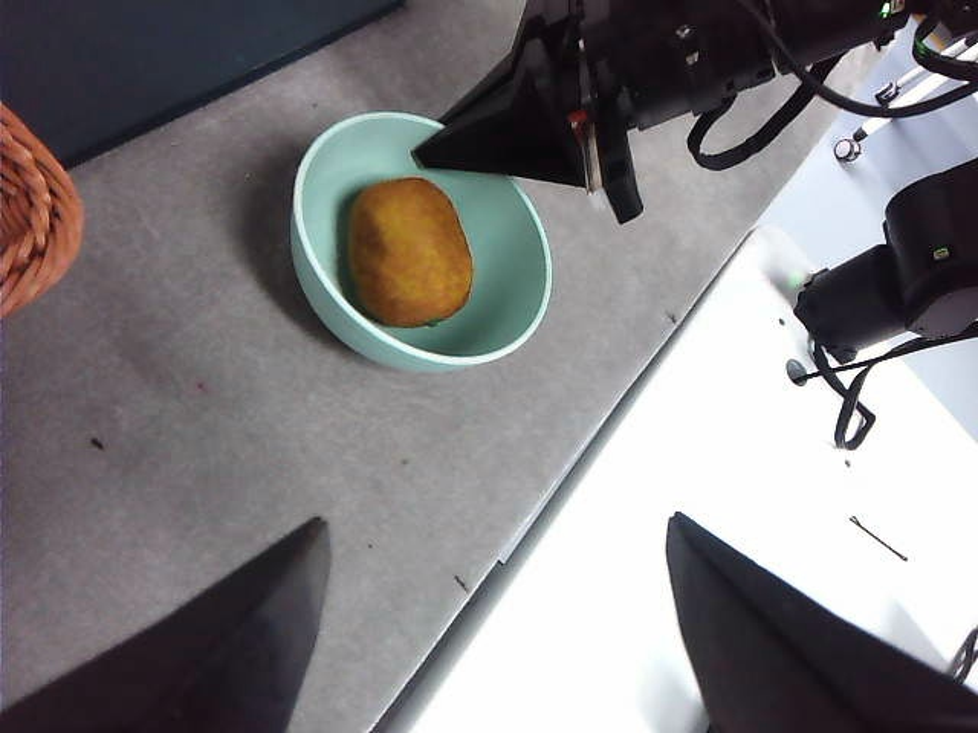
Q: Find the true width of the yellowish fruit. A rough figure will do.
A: 5 cm
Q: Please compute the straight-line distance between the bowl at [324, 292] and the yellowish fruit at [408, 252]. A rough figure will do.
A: 5 cm
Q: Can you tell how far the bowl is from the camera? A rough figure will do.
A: 27 cm
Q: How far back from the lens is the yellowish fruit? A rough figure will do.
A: 30 cm
